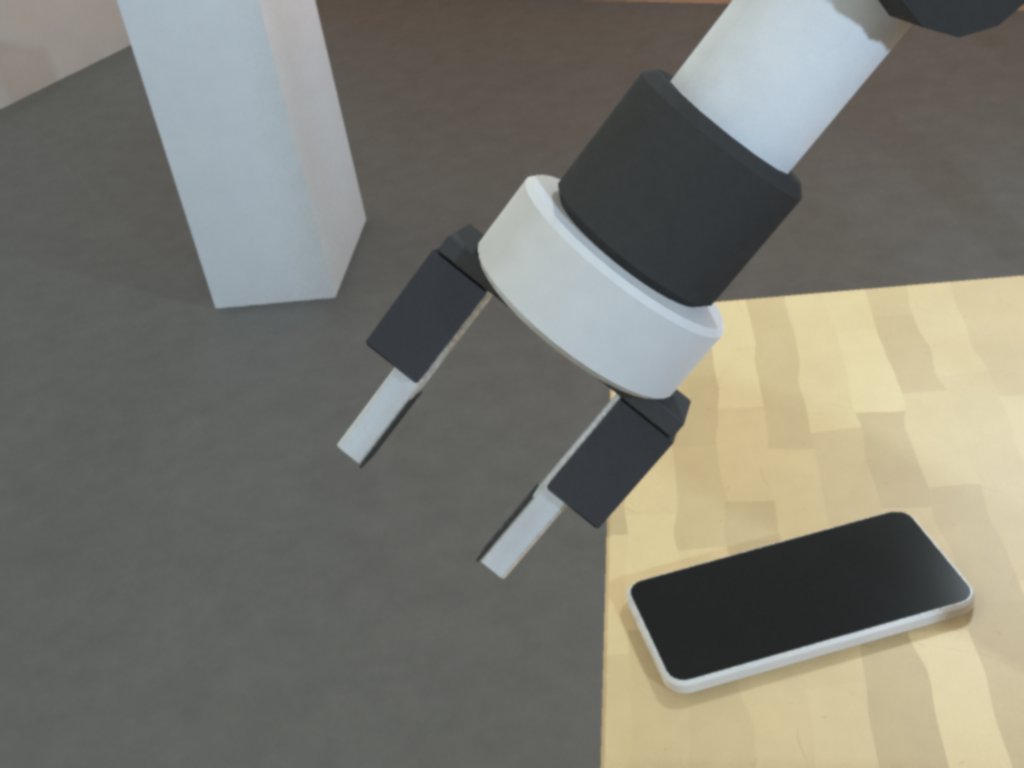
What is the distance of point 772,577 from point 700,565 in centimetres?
3.7

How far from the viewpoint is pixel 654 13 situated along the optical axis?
147.43 inches

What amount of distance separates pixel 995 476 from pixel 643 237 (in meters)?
0.427

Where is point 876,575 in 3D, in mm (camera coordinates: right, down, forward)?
(180, 95, 614)

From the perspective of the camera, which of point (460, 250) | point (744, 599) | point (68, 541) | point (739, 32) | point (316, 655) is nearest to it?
point (739, 32)

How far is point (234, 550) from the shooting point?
6.193 ft

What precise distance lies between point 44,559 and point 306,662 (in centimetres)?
53.9

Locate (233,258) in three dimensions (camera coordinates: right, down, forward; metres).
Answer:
(-0.557, -0.251, 2.484)

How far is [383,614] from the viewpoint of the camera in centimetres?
172.1

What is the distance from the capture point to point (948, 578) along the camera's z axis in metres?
0.605

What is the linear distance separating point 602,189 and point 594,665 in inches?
52.11

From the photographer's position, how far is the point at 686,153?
1.040 ft

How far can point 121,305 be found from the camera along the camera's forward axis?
2.636 metres

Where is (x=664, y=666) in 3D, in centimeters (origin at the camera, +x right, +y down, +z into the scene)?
(7.2, 13.3, 58.5)

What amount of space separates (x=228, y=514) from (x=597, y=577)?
0.621 metres

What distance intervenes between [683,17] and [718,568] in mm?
3284

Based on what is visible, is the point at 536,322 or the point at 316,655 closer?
the point at 536,322

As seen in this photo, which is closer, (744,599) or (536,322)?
(536,322)

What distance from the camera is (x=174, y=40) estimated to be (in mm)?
2240

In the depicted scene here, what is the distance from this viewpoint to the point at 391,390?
376 millimetres

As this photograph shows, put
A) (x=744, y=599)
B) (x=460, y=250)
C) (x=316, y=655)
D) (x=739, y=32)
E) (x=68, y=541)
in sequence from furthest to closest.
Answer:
(x=68, y=541)
(x=316, y=655)
(x=744, y=599)
(x=460, y=250)
(x=739, y=32)

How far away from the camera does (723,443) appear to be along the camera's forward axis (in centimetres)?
73.4

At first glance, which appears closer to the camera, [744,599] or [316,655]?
[744,599]
